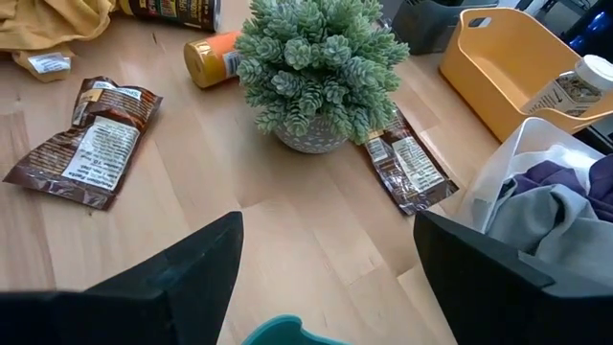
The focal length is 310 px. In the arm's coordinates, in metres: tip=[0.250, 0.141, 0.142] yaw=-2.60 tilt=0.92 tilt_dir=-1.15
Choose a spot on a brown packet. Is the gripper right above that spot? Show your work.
Brown packet: pixel (407, 164)
Where the gripper would land: (285, 304)
Offset right in the picture ≈ 0.130 m
Offset up in the picture ≈ 0.147 m
Picture right, in the arm's axes = (cos(yaw), sin(yaw)) = (cos(-2.60), sin(-2.60)) = (-0.857, -0.516)
Picture up, in the arm's axes = (-sin(yaw), cos(yaw)) = (0.516, -0.857)
Move = offset right × picture right + offset up × picture up = 0.130 × (-0.857, -0.516) + 0.147 × (0.516, -0.857) = (-0.036, -0.193) m
New position = tip + move = (0.250, 0.141) + (-0.036, -0.193) = (0.214, -0.052) m
Distance to move = √((-0.036)² + (-0.193)²) = 0.196 m
Lined up (within 0.02 m)? 0.196 ≥ 0.02, so no
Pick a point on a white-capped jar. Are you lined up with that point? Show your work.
White-capped jar: pixel (579, 81)
Where the gripper would land: (285, 304)
Offset right in the picture ≈ 0.315 m
Offset up in the picture ≈ 0.226 m
Picture right, in the arm's axes = (cos(yaw), sin(yaw)) = (cos(-2.60), sin(-2.60)) = (-0.857, -0.516)
Picture up, in the arm's axes = (-sin(yaw), cos(yaw)) = (0.516, -0.857)
Move = offset right × picture right + offset up × picture up = 0.315 × (-0.857, -0.516) + 0.226 × (0.516, -0.857) = (-0.153, -0.356) m
New position = tip + move = (0.250, 0.141) + (-0.153, -0.356) = (0.097, -0.215) m
Distance to move = √((-0.153)² + (-0.356)²) = 0.387 m
Lined up (within 0.02 m)? 0.387 ≥ 0.02, so no
